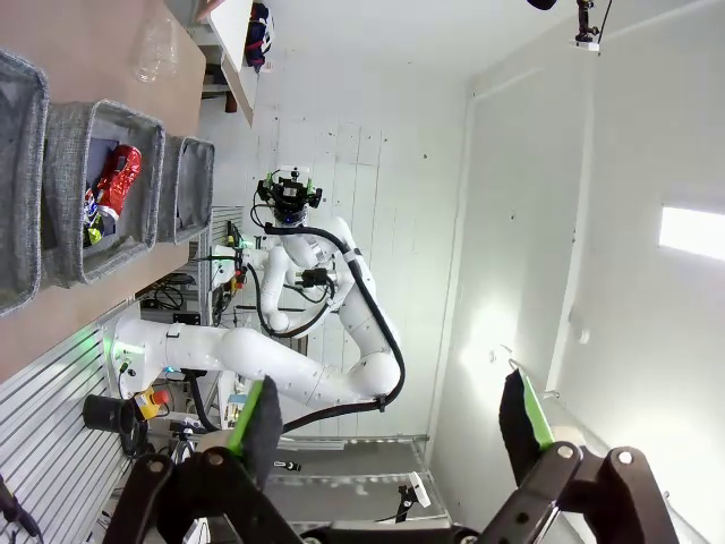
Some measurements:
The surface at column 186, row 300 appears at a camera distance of 2.33 m.
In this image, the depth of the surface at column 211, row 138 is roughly 3.54 m.
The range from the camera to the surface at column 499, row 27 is 2.52 m.
